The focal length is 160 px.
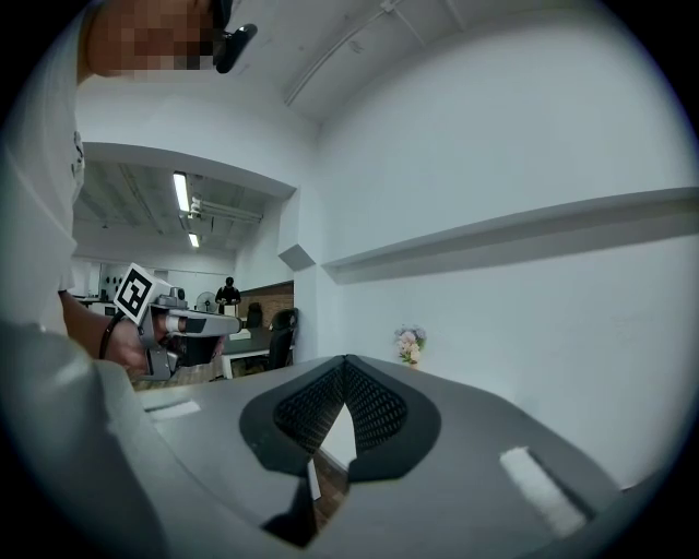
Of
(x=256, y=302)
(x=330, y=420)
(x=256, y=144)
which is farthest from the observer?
(x=256, y=302)

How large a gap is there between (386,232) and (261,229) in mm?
2965

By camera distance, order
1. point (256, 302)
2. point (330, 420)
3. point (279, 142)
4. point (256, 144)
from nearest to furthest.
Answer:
1. point (330, 420)
2. point (256, 144)
3. point (279, 142)
4. point (256, 302)

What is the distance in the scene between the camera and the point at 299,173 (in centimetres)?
130.5

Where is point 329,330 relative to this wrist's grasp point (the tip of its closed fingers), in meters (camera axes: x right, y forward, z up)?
(-0.145, 1.109, -0.351)

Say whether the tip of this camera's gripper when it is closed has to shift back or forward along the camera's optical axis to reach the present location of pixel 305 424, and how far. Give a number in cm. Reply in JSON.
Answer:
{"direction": "back", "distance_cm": 3.8}

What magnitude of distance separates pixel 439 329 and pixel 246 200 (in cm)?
380.4

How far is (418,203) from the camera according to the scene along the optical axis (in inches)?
27.28

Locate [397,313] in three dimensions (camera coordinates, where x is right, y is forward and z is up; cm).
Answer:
(27.6, 92.0, -21.2)

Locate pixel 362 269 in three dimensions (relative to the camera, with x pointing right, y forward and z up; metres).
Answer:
(0.089, 1.141, 0.057)

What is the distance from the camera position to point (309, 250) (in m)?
1.194

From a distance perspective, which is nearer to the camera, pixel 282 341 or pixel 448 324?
pixel 448 324

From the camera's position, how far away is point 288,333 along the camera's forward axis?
1243 mm

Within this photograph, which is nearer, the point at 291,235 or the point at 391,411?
the point at 391,411

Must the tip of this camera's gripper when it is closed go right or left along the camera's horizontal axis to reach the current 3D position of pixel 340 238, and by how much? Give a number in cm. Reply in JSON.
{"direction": "left", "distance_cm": 5.4}

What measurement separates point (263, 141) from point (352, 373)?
5.713ft

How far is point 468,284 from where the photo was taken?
656 millimetres

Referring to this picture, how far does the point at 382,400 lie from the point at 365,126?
4.987 ft

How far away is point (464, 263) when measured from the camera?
2.199 feet

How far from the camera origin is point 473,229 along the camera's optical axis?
584 mm

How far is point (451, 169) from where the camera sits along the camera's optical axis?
0.577 m

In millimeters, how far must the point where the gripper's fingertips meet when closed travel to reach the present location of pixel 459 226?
683

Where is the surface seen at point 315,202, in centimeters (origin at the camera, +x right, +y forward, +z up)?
(-28.1, 127.1, 61.6)

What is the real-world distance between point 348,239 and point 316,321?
635mm

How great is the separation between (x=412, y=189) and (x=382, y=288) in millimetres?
585

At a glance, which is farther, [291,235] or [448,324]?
[291,235]

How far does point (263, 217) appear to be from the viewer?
2.929 metres
